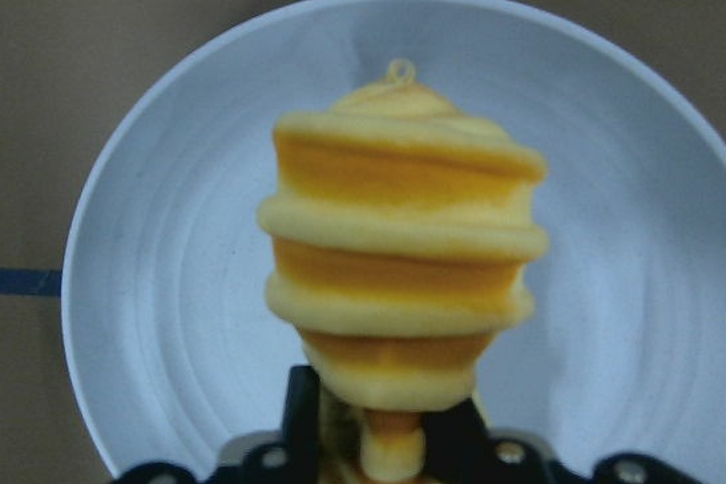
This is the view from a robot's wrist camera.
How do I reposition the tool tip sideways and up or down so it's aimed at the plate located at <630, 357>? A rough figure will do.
79mm to the right, then 3mm up

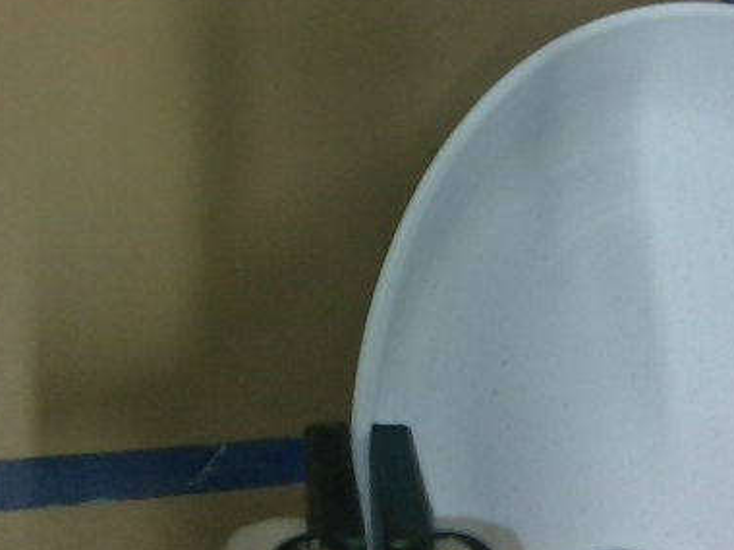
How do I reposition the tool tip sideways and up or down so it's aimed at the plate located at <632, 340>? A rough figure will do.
70mm to the right, then 8mm up

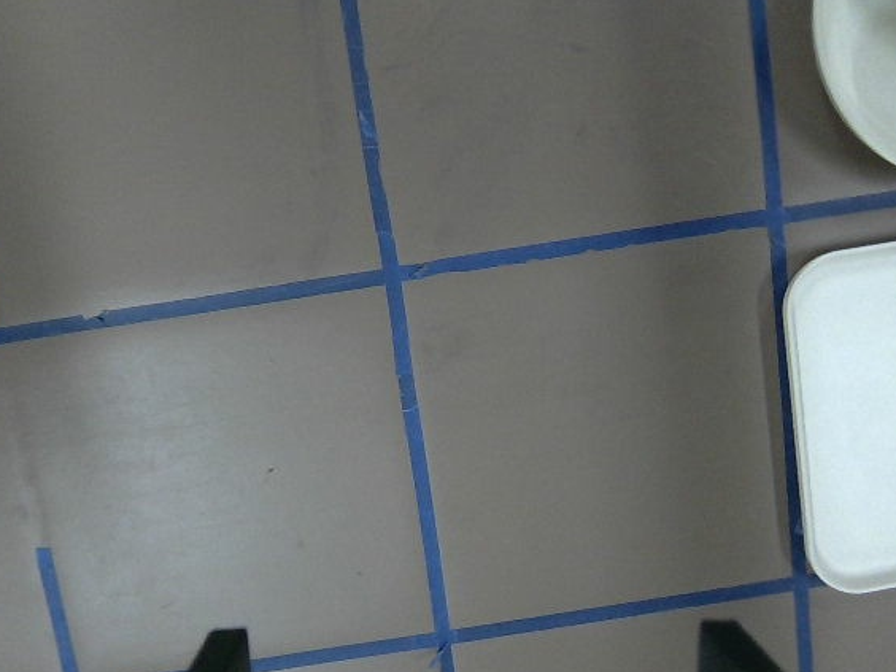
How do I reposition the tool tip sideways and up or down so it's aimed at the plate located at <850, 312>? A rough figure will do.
261mm to the right, then 63mm up

